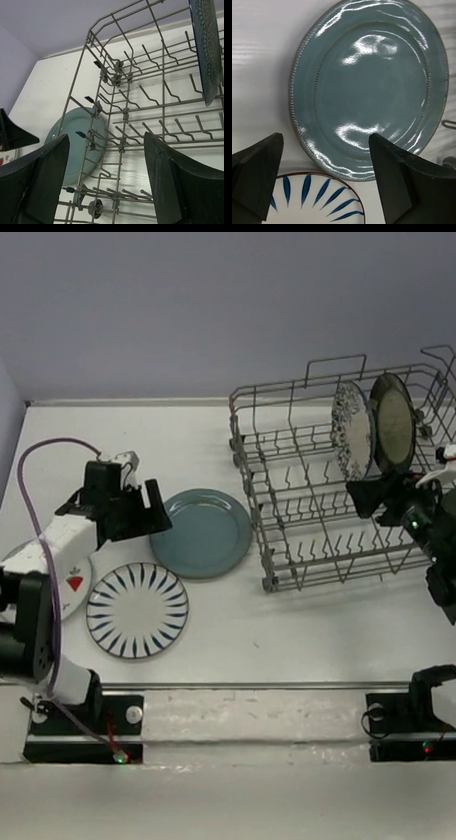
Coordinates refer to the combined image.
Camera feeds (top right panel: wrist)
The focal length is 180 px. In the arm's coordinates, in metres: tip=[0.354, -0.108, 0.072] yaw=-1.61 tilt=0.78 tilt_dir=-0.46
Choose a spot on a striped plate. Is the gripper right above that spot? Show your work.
Striped plate: pixel (308, 200)
Going straight down, the gripper lands at: (310, 121)
Gap right in the image ≈ -0.003 m
Gap up in the image ≈ -0.101 m
Image right, in the arm's axes = (cos(yaw), sin(yaw)) = (cos(-1.61), sin(-1.61)) = (-0.039, -0.999)
Image up, in the arm's axes = (-sin(yaw), cos(yaw)) = (0.999, -0.039)
Move = gap right × image right + gap up × image up = -0.003 × (-0.039, -0.999) + (-0.101) × (0.999, -0.039) = (-0.101, 0.007) m
New position = tip + move = (0.354, -0.108) + (-0.101, 0.007) = (0.253, -0.101) m
Distance to move = √((-0.101)² + 0.007²) = 0.101 m
Lined up (within 0.02 m)? 0.101 ≥ 0.02, so no
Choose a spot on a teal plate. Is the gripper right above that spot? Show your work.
Teal plate: pixel (369, 88)
Going straight down, the gripper lands at: (310, 121)
Gap right in the image ≈ 0.078 m
Gap up in the image ≈ 0.032 m
Image right, in the arm's axes = (cos(yaw), sin(yaw)) = (cos(-1.61), sin(-1.61)) = (-0.039, -0.999)
Image up, in the arm's axes = (-sin(yaw), cos(yaw)) = (0.999, -0.039)
Move = gap right × image right + gap up × image up = 0.078 × (-0.039, -0.999) + 0.032 × (0.999, -0.039) = (0.029, -0.079) m
New position = tip + move = (0.354, -0.108) + (0.029, -0.079) = (0.383, -0.187) m
Distance to move = √(0.029² + (-0.079)²) = 0.084 m
Lined up (within 0.02 m)? 0.084 ≥ 0.02, so no
